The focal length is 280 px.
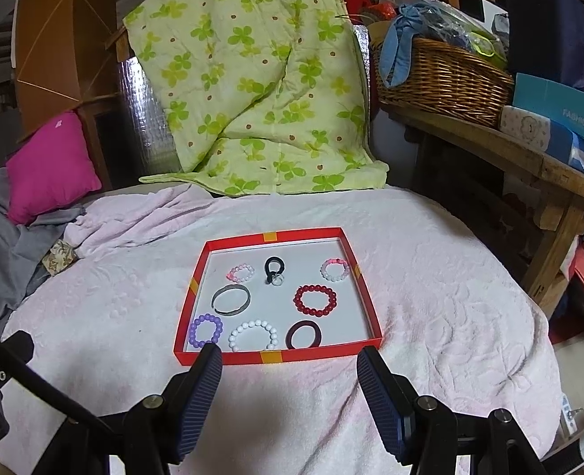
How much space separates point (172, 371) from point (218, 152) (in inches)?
32.54

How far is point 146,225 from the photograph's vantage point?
0.652 m

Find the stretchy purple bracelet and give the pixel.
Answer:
(205, 329)

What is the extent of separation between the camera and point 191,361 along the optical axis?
0.310 meters

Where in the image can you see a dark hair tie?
(304, 335)

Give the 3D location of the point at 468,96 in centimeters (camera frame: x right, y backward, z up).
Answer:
(46.9, -55.5, 39.9)

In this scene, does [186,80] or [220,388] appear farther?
[186,80]

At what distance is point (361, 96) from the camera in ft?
2.988

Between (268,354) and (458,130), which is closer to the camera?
(268,354)

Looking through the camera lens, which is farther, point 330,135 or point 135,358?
point 330,135

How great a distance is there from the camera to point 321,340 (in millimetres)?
338

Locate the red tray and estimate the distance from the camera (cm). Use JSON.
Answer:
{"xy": [277, 356], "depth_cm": 30.5}

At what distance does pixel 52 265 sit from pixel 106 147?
0.557 metres

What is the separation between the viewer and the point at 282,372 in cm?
30.3

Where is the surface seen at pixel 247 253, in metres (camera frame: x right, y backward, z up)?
(-0.084, -0.514, -0.030)

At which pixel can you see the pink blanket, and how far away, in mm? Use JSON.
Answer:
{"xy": [438, 299], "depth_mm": 391}

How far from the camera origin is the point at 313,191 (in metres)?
0.784

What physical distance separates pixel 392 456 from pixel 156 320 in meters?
0.392

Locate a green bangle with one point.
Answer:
[231, 299]

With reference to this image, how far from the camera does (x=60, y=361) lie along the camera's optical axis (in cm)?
30.9

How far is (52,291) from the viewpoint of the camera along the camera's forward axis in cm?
48.4

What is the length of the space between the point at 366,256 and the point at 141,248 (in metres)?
0.523
